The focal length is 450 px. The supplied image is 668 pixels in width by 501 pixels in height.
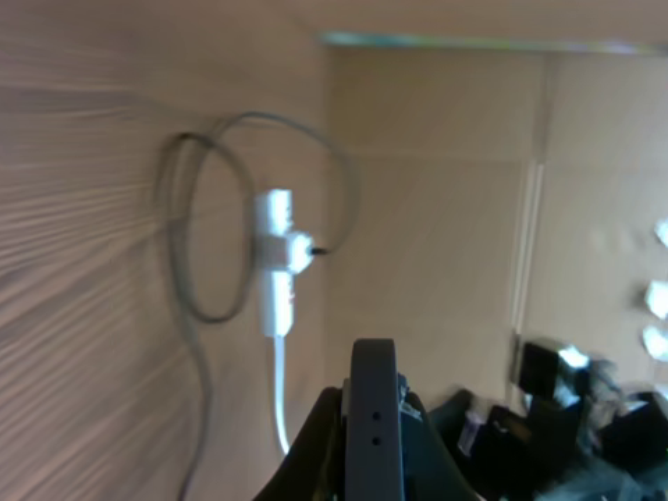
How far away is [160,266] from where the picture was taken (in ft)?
1.269

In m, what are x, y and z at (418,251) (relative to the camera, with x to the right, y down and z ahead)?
(0.186, 0.002, 0.982)

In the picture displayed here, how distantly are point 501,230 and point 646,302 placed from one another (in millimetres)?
352

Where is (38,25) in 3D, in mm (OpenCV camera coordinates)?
(-160, -122, 260)

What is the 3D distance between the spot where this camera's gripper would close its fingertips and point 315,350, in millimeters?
879

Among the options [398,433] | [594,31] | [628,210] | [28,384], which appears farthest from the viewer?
[628,210]

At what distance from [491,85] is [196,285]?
2.330 ft

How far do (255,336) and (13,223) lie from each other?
0.385m

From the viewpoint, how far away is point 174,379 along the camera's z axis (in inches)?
16.53

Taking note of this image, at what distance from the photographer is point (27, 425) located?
0.881ft

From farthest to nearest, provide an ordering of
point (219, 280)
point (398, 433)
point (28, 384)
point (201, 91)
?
point (219, 280)
point (201, 91)
point (28, 384)
point (398, 433)

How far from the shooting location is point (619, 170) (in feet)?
2.806

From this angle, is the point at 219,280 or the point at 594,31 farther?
the point at 594,31

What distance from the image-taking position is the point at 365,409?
0.078 m

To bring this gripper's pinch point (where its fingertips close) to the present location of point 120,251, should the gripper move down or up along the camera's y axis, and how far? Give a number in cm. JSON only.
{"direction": "up", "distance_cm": 3.3}

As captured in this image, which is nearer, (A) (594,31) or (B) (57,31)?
(B) (57,31)

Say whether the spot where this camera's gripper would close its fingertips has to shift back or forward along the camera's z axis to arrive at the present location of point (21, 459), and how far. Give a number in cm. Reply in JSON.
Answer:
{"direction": "forward", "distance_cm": 17.1}

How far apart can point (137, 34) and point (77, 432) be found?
277 mm

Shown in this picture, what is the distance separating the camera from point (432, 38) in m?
0.833

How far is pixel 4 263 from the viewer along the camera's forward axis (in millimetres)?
249

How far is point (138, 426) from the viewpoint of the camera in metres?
0.371

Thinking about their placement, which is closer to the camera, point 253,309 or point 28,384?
point 28,384

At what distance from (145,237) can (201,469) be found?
0.265 meters

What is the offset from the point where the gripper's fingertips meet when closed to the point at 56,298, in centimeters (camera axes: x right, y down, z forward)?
(-17.2, -0.5, 18.8)

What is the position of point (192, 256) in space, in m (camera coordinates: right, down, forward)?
(-0.131, 0.006, 0.437)

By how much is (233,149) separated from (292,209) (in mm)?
245

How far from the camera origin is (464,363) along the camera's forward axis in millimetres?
1029
